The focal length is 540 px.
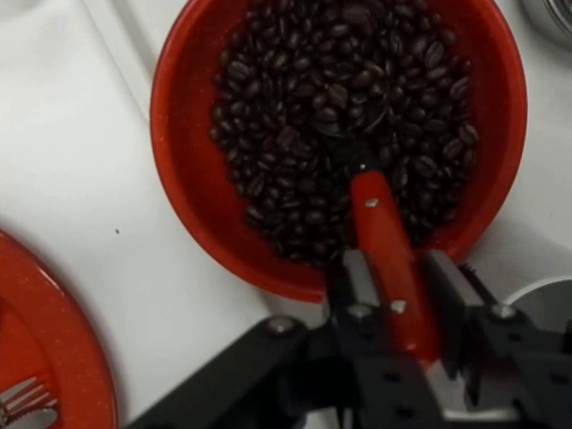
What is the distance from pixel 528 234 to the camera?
292 millimetres

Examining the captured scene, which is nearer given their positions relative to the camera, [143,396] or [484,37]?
[484,37]

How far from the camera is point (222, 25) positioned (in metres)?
0.23

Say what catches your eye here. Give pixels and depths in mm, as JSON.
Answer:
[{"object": "spoon", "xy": [380, 214], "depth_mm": 184}, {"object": "red bowl", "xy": [182, 107], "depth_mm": 240}, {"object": "dark coffee beans", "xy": [302, 204], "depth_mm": 258}]

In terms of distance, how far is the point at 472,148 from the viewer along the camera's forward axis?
0.811 feet

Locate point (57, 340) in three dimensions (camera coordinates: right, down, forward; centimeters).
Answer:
(-12.9, 7.1, 30.7)

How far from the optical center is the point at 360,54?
23.9 centimetres

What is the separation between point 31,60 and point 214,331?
0.589 ft

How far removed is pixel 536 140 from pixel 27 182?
278 mm

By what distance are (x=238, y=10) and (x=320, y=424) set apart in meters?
0.23

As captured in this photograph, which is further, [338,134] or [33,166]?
[33,166]

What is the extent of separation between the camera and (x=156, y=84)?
0.22 m

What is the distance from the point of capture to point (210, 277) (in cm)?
31.1

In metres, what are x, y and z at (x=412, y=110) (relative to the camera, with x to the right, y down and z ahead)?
(0.057, -0.047, 0.247)

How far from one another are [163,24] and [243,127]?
87 mm

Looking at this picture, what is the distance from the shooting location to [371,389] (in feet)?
0.31

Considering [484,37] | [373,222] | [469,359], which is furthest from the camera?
[484,37]

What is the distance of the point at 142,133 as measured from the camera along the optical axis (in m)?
0.30
